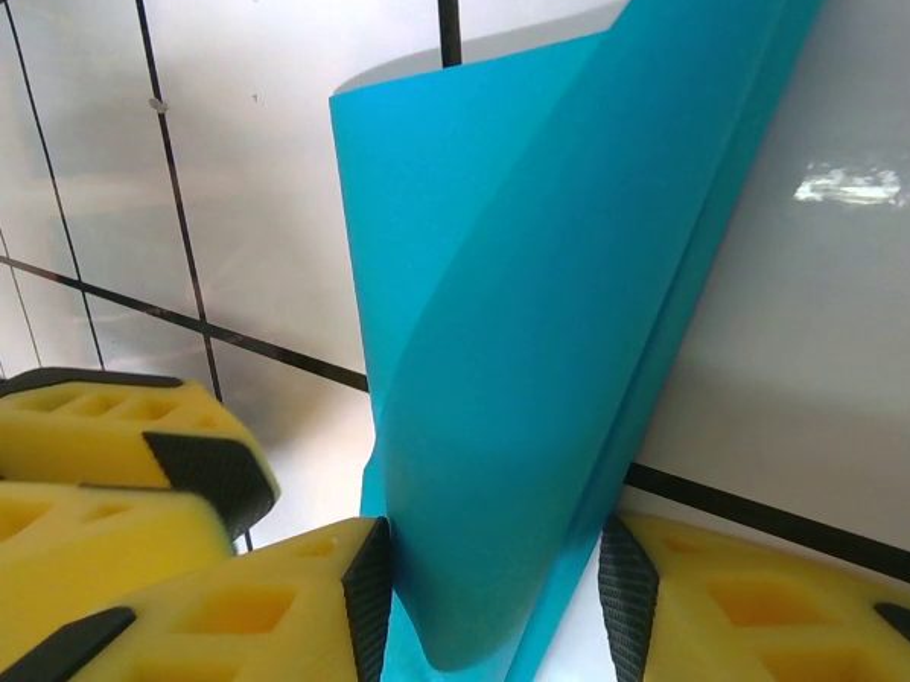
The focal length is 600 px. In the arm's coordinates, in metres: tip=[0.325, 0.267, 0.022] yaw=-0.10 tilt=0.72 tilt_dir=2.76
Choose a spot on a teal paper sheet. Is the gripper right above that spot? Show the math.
Teal paper sheet: pixel (539, 195)
Spot straight below the gripper: (499, 545)
Offset right in the image ≈ 0.011 m
Offset up in the image ≈ 0.053 m
Image right, in the arm's axes = (cos(yaw), sin(yaw)) = (cos(-0.10), sin(-0.10)) = (0.995, -0.100)
Image up, in the arm's axes = (-sin(yaw), cos(yaw)) = (0.100, 0.995)
Move = offset right × image right + offset up × image up = 0.011 × (0.995, -0.100) + 0.053 × (0.100, 0.995) = (0.016, 0.052) m
Target = tip + move = (0.325, 0.267) + (0.016, 0.052) = (0.341, 0.319) m
Length of the move = √(0.016² + 0.052²) = 0.054 m
Lined up (within 0.02 m)? 0.054 ≥ 0.02, so no
